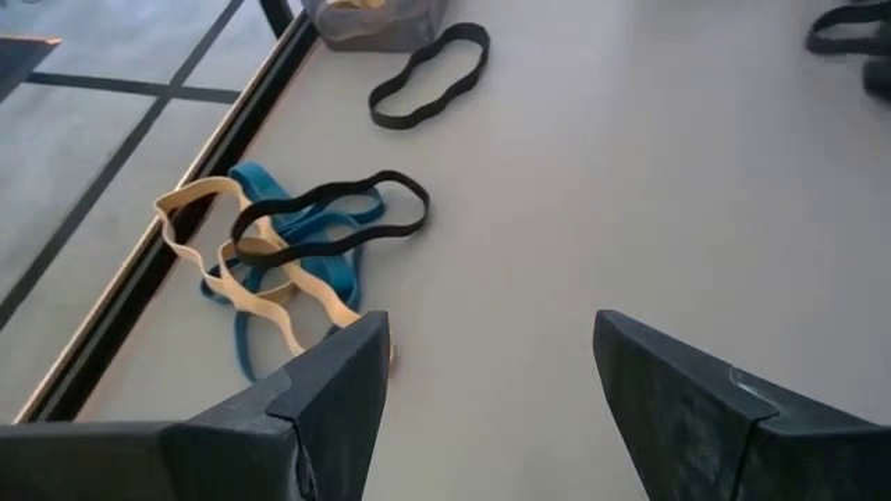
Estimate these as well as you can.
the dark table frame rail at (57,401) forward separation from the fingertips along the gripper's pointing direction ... 15.5cm
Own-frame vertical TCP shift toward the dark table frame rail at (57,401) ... down
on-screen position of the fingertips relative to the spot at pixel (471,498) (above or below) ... above
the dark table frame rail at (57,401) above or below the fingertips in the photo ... below
